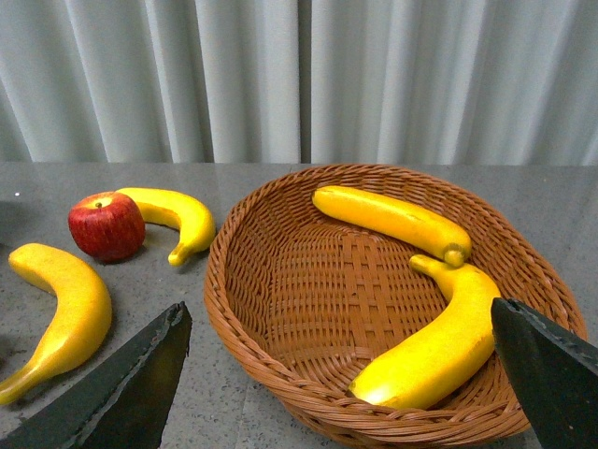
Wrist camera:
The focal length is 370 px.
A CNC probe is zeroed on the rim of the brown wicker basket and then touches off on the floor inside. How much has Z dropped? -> 56 mm
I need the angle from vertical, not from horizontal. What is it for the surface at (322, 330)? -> 89°
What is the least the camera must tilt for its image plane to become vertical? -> 29°
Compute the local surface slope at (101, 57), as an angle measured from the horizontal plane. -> 86°
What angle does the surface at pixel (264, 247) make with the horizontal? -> 55°
